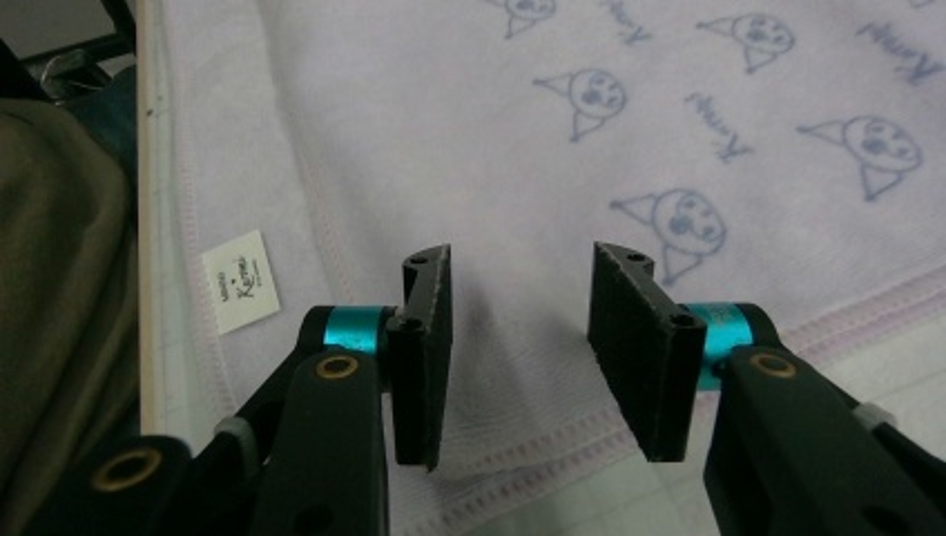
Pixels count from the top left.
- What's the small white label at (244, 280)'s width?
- 2.3 cm.
